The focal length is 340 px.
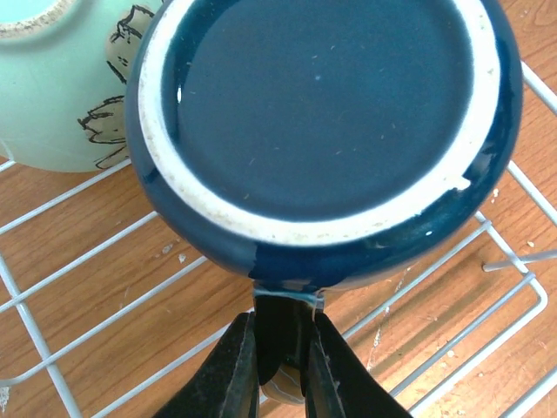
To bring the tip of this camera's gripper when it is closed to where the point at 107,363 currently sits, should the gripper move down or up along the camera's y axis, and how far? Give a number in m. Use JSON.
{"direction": "down", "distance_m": 0.038}

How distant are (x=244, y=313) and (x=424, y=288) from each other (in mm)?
120

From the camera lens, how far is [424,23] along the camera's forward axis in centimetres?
7.5

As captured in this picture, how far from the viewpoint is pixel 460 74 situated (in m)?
0.070

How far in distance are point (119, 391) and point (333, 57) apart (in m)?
0.168

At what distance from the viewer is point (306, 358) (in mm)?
84

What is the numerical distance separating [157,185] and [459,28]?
7.4 centimetres

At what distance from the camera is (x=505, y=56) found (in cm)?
7.0

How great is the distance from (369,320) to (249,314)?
100mm

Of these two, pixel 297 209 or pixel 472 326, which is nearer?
pixel 297 209

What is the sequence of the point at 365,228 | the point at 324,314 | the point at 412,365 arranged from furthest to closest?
1. the point at 412,365
2. the point at 324,314
3. the point at 365,228

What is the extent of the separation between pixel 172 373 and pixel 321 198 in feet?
0.442

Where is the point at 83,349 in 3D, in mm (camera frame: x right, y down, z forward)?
(-92, 67, 161)

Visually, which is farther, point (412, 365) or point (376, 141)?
point (412, 365)

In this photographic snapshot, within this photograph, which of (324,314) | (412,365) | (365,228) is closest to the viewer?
(365,228)

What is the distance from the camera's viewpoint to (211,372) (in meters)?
0.062

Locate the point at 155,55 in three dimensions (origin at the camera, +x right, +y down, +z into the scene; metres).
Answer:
(-0.028, -0.036, 0.079)

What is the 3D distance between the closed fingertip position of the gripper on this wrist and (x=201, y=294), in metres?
0.084

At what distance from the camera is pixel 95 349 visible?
0.530ft

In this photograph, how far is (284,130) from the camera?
0.241 ft

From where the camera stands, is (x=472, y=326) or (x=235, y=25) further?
(x=472, y=326)

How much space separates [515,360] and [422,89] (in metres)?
0.163

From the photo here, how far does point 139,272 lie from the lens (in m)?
0.171

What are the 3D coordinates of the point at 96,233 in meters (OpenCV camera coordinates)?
(-0.093, 0.012, 0.175)

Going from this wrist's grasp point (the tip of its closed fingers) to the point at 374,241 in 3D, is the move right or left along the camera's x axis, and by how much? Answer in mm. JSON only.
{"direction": "right", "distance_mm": 18}

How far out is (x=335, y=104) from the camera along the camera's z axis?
7.4 cm

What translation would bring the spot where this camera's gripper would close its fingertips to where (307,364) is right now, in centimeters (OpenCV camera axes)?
(0.7, 0.5, -0.8)
